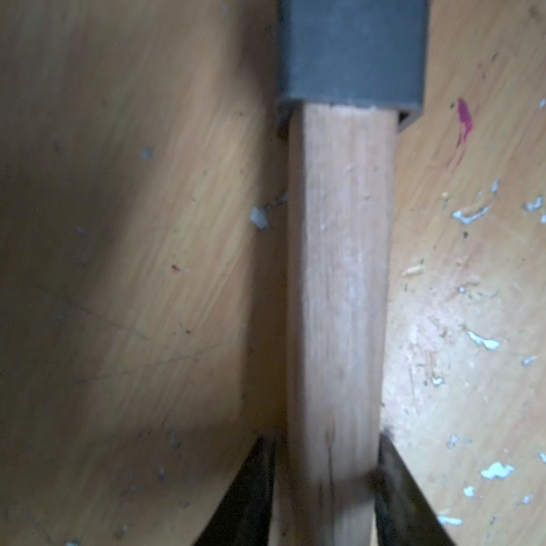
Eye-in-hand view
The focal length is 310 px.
For the TCP to aim directly at the small hoe at (342, 283), the required in-plane correction is 0.3 in to the right and 2.1 in up.
In this image, the depth of the small hoe at (342, 283) is roughly 2.9 in.
